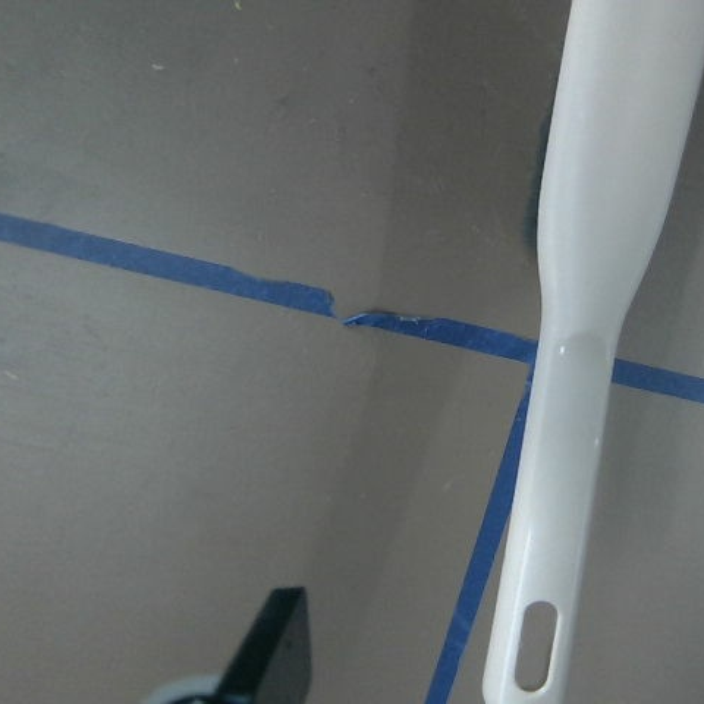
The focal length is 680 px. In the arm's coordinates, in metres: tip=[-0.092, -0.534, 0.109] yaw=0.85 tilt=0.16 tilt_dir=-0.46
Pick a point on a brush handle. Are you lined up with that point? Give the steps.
Brush handle: at (634, 52)
Spot straight below the gripper: (475, 425)
Gap right in the image ≈ 0.042 m
Gap up in the image ≈ 0.128 m
Image right, in the arm's axes = (cos(yaw), sin(yaw)) = (cos(0.85), sin(0.85)) = (0.660, 0.751)
Image up, in the arm's axes = (-sin(yaw), cos(yaw)) = (-0.751, 0.660)
Move = gap right * image right + gap up * image up = 0.042 * (0.660, 0.751) + 0.128 * (-0.751, 0.660) = (-0.068, 0.116) m
Target = tip + move = (-0.092, -0.534) + (-0.068, 0.116) = (-0.160, -0.418) m
Distance to move = sqrt((-0.068)^2 + 0.116^2) = 0.134 m
Lined up (within 0.02 m)? 0.134 >= 0.02, so no
